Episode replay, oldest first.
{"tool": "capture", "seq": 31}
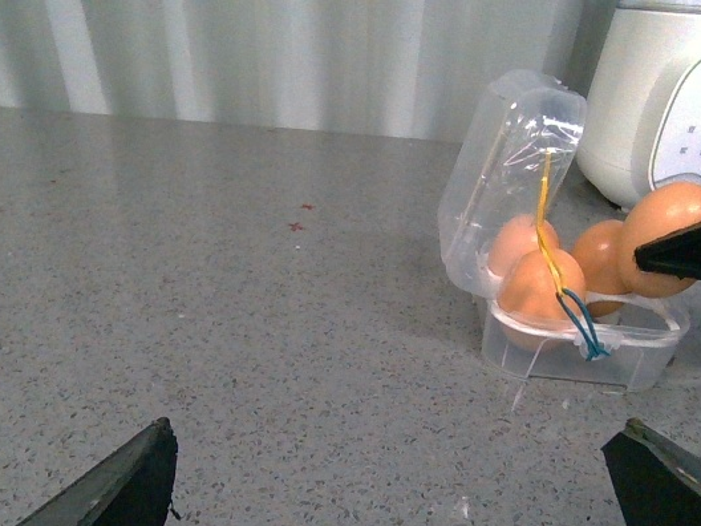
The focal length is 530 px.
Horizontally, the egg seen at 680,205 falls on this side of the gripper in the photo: right
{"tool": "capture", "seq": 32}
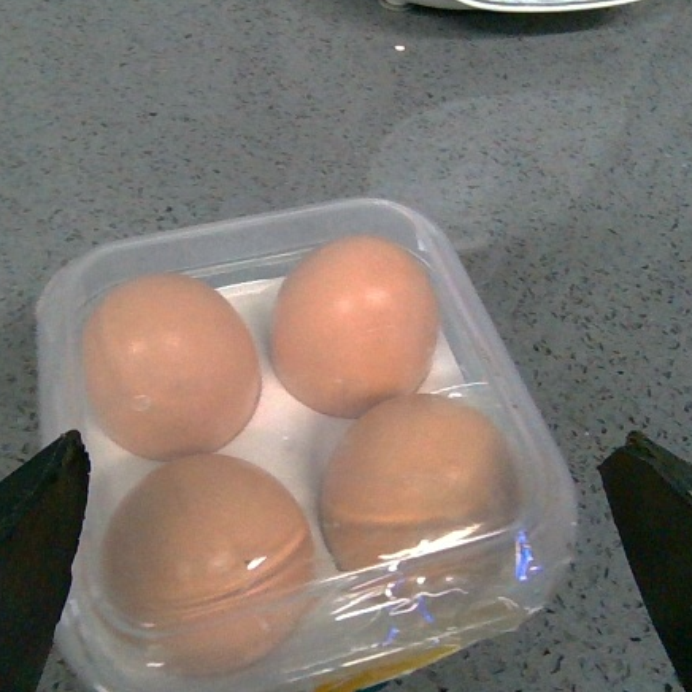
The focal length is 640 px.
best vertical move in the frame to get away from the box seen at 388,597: up
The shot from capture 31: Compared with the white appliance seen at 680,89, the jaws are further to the left in the image.
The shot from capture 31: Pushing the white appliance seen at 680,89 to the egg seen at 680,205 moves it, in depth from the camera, closer
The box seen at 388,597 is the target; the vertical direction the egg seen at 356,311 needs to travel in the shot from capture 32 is down.
